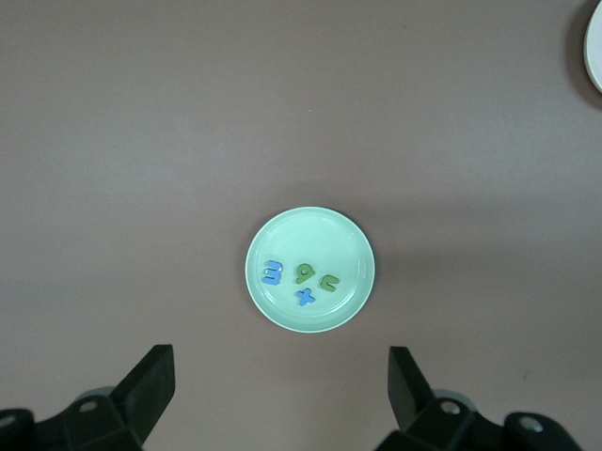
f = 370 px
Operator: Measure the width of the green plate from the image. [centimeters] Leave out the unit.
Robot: 20.1
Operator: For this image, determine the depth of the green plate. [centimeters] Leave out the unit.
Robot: 57.9
